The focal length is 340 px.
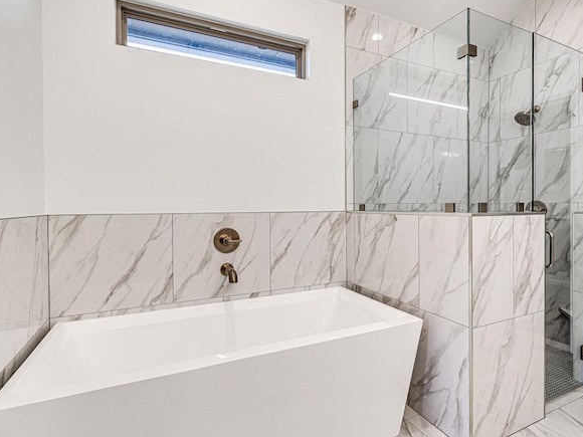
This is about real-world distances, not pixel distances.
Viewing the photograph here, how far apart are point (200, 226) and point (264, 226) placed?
41cm

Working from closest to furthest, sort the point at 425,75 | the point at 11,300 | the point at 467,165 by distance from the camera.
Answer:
the point at 11,300 < the point at 467,165 < the point at 425,75

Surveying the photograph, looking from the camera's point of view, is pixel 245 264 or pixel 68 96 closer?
pixel 68 96

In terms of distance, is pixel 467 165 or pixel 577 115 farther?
pixel 577 115

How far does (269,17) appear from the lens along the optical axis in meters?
2.21

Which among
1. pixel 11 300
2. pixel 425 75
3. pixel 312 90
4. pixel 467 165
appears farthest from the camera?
pixel 312 90

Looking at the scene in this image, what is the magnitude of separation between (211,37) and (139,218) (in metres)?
1.22

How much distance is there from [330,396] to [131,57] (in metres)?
2.01

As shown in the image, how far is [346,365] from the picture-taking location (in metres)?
1.48

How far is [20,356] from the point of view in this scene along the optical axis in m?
1.40

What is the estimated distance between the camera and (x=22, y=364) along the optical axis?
1.34 m

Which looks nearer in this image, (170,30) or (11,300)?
(11,300)

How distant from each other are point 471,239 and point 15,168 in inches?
77.6

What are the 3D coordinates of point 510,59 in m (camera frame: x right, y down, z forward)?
(1.13, -0.82, 1.71)

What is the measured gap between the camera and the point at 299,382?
1.40 metres

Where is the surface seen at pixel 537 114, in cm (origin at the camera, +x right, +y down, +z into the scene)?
(138, -59, 185)

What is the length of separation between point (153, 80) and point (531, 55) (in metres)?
2.10

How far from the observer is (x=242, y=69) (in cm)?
212

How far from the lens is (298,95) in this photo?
7.50 ft

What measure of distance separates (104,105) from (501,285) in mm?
2228

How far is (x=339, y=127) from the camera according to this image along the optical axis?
96.3 inches

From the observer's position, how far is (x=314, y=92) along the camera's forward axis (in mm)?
2341

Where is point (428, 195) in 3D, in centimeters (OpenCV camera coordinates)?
(79, -13, 191)
